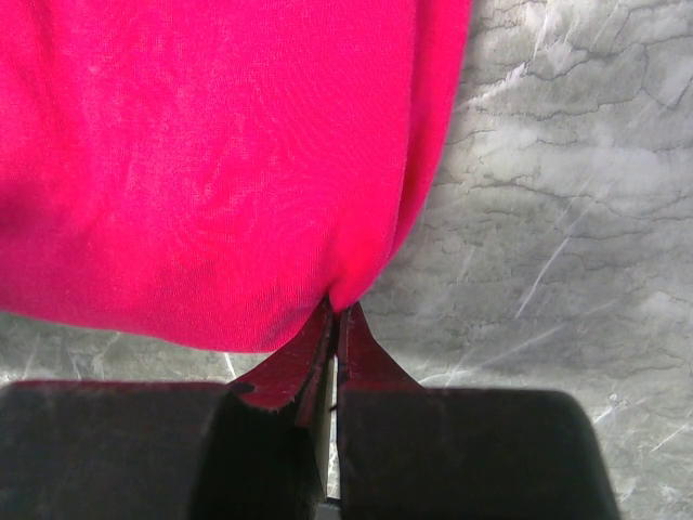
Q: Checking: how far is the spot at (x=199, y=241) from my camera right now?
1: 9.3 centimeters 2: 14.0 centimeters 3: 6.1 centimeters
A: 2
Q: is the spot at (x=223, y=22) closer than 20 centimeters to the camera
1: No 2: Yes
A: 2
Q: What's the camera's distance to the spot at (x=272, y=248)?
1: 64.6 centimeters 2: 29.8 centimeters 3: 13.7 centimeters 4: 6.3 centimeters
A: 3
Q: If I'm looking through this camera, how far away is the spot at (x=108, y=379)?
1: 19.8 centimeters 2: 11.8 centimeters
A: 1
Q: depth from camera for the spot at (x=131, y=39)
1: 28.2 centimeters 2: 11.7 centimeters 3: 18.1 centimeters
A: 2
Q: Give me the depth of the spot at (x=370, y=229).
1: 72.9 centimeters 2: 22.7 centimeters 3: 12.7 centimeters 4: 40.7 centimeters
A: 3
